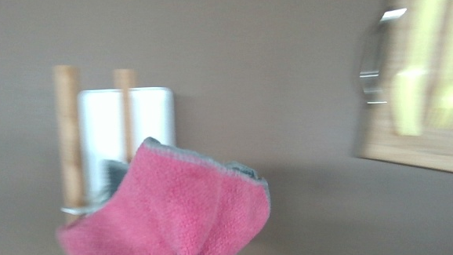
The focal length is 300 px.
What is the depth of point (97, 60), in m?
0.371
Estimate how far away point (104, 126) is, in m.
0.369
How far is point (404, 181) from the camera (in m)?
0.382
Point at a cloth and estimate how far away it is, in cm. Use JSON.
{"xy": [185, 205], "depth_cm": 15.2}
